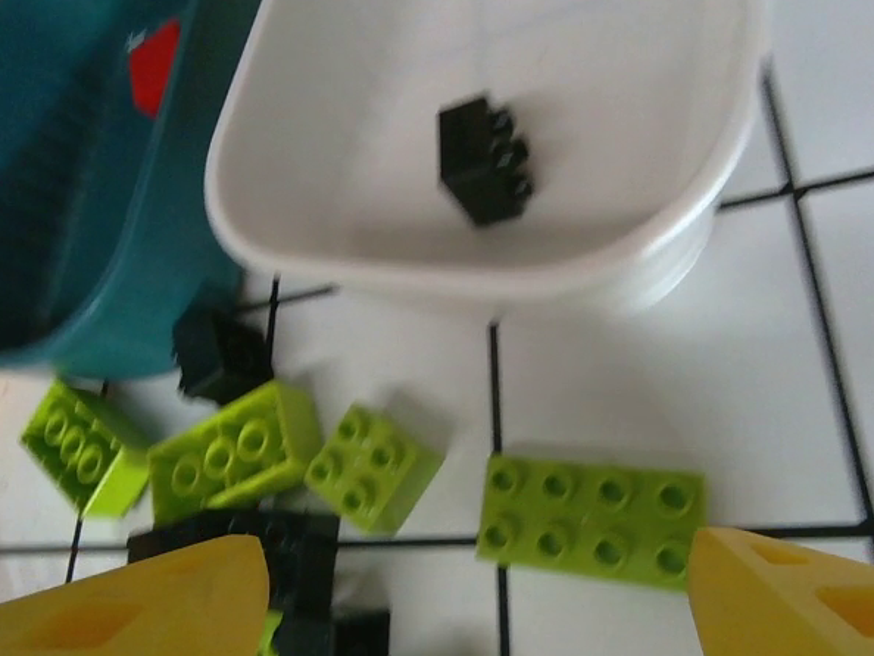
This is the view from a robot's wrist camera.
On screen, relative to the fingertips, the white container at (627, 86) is higher.
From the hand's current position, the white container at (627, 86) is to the right.
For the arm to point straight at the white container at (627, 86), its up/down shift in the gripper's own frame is 64 millimeters up.
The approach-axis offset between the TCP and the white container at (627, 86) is 161 millimeters.
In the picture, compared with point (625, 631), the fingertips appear higher.
